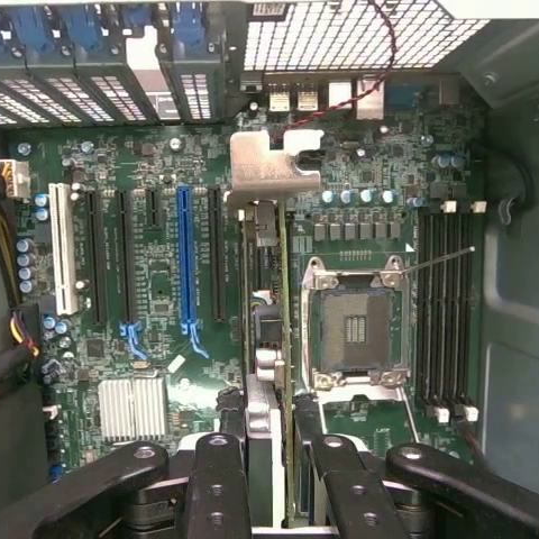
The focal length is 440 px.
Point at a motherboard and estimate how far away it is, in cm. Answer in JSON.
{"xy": [163, 285], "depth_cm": 30.4}
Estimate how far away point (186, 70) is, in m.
0.195
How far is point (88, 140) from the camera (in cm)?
29.3
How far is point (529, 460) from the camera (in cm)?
26.9
